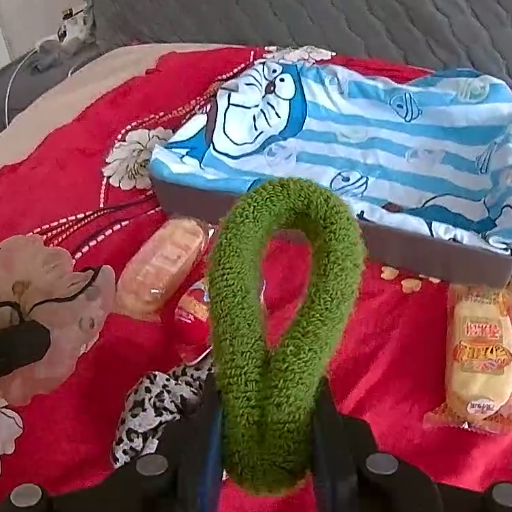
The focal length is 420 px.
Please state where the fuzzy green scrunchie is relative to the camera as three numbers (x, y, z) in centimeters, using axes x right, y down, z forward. (-0.1, 2.8, 10.0)
